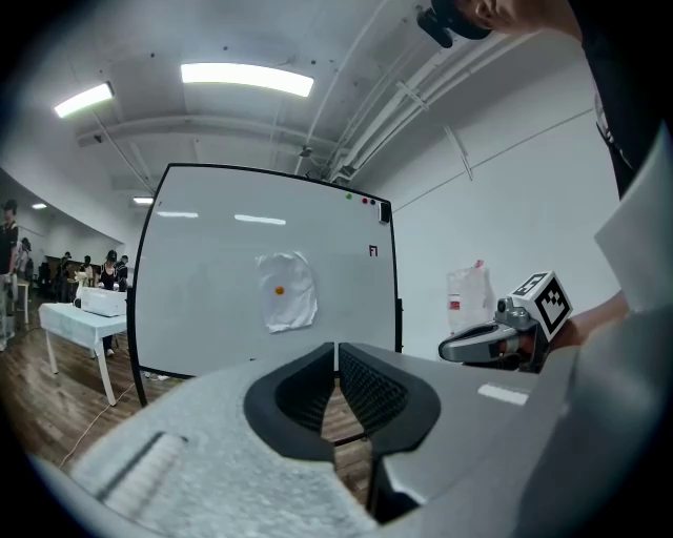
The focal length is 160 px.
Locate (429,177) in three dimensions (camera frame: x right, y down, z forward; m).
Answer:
(0.978, -0.947, 1.395)

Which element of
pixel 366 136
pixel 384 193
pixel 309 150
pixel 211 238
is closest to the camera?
pixel 211 238

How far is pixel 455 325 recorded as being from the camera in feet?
2.984

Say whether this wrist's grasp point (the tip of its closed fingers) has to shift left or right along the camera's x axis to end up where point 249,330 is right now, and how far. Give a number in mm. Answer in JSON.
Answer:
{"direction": "left", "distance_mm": 333}

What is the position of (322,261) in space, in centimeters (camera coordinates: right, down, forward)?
(-6.1, -2.6, 68.9)

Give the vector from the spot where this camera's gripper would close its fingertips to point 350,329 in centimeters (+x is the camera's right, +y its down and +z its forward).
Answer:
(5.7, 22.9, 57.8)

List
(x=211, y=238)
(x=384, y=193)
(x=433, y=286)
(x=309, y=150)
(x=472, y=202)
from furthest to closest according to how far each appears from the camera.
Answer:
(x=384, y=193), (x=309, y=150), (x=433, y=286), (x=472, y=202), (x=211, y=238)

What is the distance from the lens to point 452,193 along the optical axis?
1.185 metres

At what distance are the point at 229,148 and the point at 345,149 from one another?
79.80 inches

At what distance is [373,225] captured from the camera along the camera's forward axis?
836 millimetres

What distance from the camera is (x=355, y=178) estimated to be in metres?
2.570

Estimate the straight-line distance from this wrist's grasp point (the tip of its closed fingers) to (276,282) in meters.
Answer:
0.543

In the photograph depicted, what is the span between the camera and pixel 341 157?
2028 mm

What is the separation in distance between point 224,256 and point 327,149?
2647 mm

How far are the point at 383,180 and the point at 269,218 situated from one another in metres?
2.005

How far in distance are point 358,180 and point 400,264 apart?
1.774 meters

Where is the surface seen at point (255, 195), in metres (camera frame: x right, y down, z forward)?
(-0.353, -0.311, 0.614)

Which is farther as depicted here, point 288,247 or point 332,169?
point 332,169

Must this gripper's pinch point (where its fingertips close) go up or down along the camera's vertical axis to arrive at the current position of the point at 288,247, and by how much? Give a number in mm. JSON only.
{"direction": "up", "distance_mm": 135}

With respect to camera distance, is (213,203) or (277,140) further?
(277,140)

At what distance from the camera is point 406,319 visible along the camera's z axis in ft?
5.268

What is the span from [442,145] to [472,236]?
40.35 inches

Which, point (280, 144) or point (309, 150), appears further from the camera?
point (280, 144)

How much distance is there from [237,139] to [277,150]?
2.340 ft

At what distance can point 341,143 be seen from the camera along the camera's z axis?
2.085 m

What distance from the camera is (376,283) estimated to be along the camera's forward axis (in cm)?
78.3

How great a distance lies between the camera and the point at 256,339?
53.3cm
